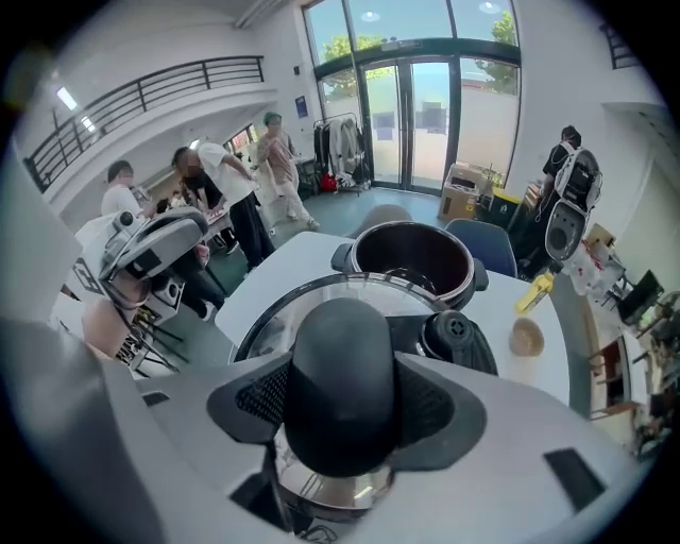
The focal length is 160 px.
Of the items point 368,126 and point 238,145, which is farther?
point 238,145

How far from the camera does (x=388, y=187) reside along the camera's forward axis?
3.410 m

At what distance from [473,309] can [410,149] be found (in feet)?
11.251

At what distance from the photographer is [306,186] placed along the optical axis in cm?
384.3

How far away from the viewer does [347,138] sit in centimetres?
252.4

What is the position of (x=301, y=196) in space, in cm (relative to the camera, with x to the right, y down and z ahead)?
(-109.1, -203.5, 379.2)

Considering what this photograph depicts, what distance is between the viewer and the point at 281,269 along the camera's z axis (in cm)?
69.4

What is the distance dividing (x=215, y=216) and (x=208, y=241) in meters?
1.420

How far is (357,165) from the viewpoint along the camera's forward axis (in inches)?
121.98

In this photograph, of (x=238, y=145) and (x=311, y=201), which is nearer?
(x=311, y=201)

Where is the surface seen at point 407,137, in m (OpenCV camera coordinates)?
(1.211, -2.635, 2.390)

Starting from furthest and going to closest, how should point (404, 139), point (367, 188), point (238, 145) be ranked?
point (238, 145) > point (367, 188) > point (404, 139)

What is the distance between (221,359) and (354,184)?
399.6cm

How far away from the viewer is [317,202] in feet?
11.347

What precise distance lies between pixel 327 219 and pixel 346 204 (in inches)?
25.53

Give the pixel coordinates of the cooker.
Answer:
(413, 260)

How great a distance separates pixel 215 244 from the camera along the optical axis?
103.34 inches

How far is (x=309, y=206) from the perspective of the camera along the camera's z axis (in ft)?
10.990
